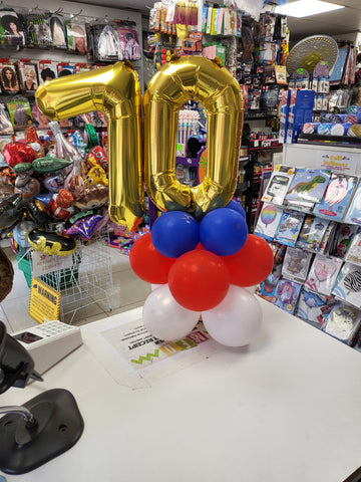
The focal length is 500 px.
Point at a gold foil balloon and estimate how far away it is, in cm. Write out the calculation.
Position in the image: (121, 129)
Edges: (83, 72), (141, 217)
Span in the image = sqrt((141 - 83)**2 + (217 - 72)**2) = 156 px
Real span ~ 34.9 cm
Depth = focal length * real span / span in the image = 500 * 34.9 / 156 = 111.9 cm
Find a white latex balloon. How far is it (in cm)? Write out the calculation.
Position in the image: (234, 318)
Edges: (215, 338), (255, 296)
Span in the image = sqrt((255 - 215)**2 + (338 - 296)**2) = 58 px
Real span ~ 14.3 cm
Depth = focal length * real span / span in the image = 500 * 14.3 / 58 = 123.3 cm
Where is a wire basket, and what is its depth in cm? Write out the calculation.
Position in the image: (80, 278)
Edges: (29, 285), (110, 263)
Span in the image = sqrt((110 - 29)**2 + (285 - 263)**2) = 84 px
Real span ~ 42.7 cm
Depth = focal length * real span / span in the image = 500 * 42.7 / 84 = 254.2 cm
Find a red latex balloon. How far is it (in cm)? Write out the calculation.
Position in the image: (199, 280)
Edges: (195, 249), (203, 310)
Span in the image = sqrt((203 - 195)**2 + (310 - 249)**2) = 62 px
Real span ~ 13.7 cm
Depth = focal length * real span / span in the image = 500 * 13.7 / 62 = 110.5 cm
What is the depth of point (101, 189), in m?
1.95
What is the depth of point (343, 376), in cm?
120.5
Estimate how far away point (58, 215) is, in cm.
202.6
